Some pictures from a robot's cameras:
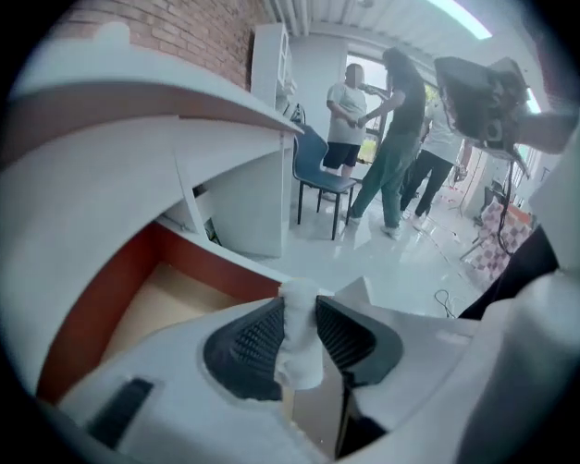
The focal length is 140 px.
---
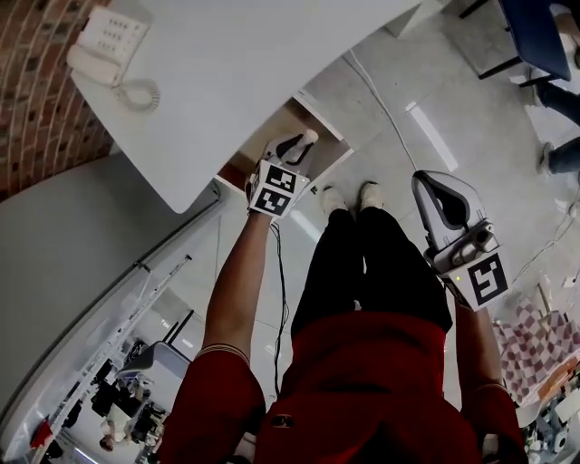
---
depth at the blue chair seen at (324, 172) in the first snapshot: 111 centimeters
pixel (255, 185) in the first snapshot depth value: 66 centimeters
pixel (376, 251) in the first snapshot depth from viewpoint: 103 centimeters
